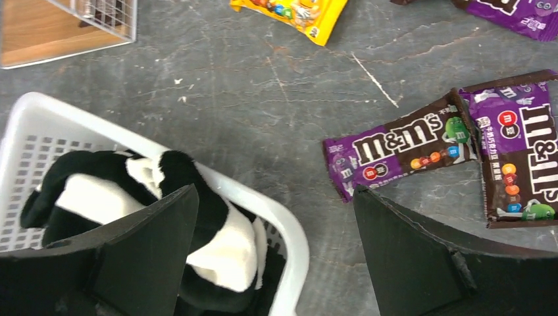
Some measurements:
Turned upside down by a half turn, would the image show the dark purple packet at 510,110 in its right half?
no
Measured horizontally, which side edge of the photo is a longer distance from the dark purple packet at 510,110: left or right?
left
